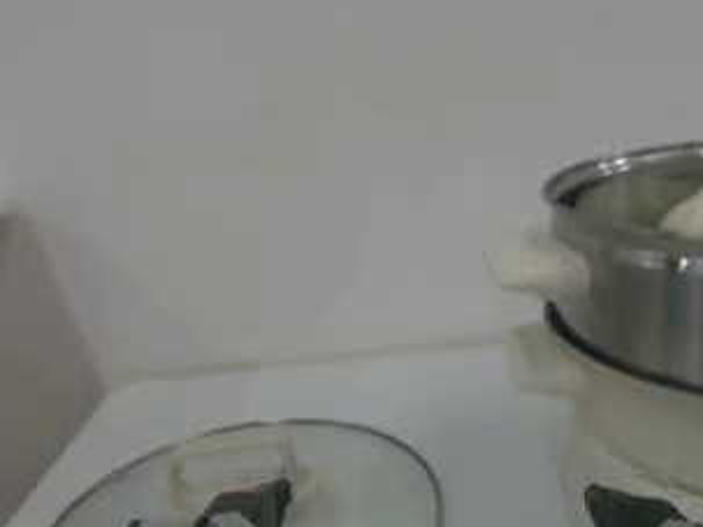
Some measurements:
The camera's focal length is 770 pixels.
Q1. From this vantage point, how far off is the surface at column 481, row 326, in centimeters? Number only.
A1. 78.2

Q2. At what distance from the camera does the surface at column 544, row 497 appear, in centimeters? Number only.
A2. 52.4

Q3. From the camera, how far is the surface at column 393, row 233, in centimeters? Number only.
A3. 76.1

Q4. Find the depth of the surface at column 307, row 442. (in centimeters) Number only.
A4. 63.6

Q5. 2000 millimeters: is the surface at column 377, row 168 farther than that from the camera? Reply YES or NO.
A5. NO.

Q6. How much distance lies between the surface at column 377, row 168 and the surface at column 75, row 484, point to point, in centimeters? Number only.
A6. 38.5

